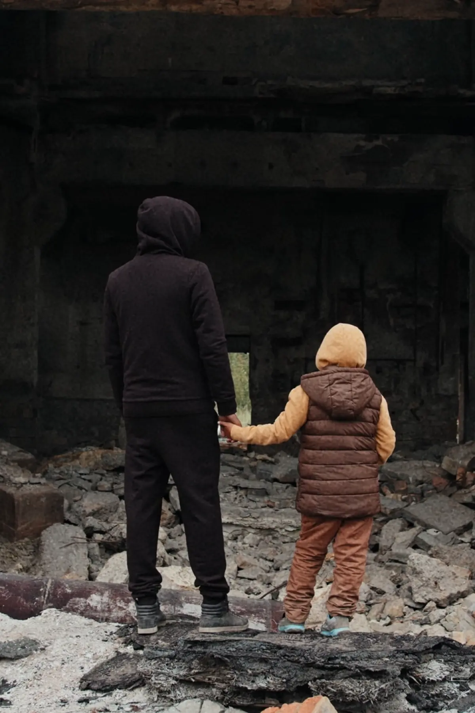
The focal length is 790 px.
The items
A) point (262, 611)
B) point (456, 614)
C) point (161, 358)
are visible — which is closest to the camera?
point (161, 358)

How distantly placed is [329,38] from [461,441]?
614 cm

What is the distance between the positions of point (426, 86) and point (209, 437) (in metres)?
8.40

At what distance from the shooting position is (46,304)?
1262 centimetres

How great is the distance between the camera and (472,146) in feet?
35.1

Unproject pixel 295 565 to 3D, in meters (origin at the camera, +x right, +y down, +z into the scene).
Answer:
(0.26, 0.95, 3.59)

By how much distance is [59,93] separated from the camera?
10438 millimetres

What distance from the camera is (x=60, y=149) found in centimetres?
1059

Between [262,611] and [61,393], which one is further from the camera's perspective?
[61,393]

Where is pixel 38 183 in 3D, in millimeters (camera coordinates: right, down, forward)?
(-2694, -2330, 10703)

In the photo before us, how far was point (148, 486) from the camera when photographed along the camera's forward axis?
10.9 feet

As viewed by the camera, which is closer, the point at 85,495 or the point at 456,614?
the point at 456,614

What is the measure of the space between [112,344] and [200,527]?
2.89ft

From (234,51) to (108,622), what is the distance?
8.49m

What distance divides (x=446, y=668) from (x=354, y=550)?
650mm

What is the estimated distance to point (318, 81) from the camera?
10.3 metres

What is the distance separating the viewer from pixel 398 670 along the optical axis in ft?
9.52

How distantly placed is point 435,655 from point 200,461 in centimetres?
119

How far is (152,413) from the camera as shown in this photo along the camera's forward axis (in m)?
3.27

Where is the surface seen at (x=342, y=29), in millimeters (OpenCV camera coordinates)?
(1397, -4343, 10523)

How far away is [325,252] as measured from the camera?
12859mm

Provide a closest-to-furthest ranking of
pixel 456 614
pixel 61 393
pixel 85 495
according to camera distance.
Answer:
pixel 456 614 → pixel 85 495 → pixel 61 393

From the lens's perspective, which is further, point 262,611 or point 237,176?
point 237,176
